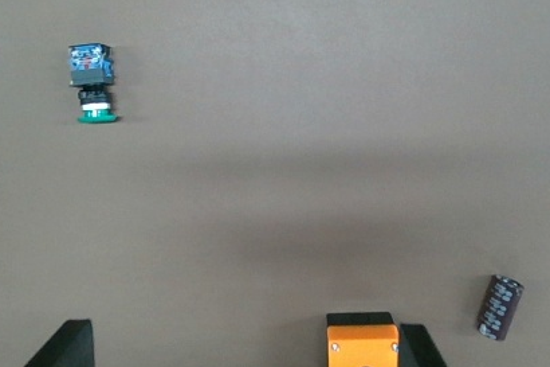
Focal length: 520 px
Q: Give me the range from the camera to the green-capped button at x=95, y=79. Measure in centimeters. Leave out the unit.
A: 51.6
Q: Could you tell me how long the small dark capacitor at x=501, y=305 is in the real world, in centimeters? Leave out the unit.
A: 6.5
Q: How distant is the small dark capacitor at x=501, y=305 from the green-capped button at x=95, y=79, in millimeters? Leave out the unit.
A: 473
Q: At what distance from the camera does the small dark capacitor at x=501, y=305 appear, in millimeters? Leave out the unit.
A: 535
